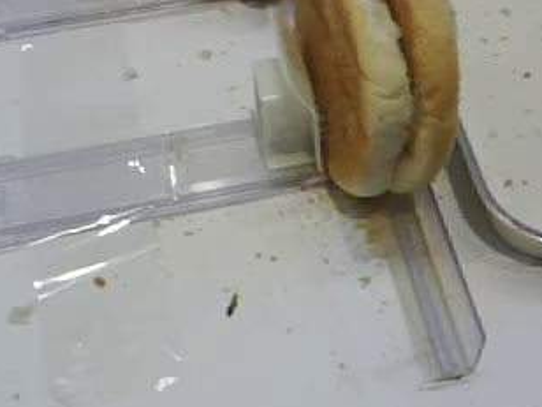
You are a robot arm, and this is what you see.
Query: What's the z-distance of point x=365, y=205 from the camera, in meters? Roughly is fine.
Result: Point x=365, y=205 sits about 0.32 m away.
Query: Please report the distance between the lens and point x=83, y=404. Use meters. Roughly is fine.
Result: 0.28 m or so.
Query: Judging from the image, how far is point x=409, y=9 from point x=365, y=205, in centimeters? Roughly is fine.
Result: They're about 9 cm apart.
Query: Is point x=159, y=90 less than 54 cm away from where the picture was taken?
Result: Yep.
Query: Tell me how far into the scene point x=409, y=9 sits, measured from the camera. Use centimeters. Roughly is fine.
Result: Depth: 25 cm.
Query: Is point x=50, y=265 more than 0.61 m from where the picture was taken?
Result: Nope.
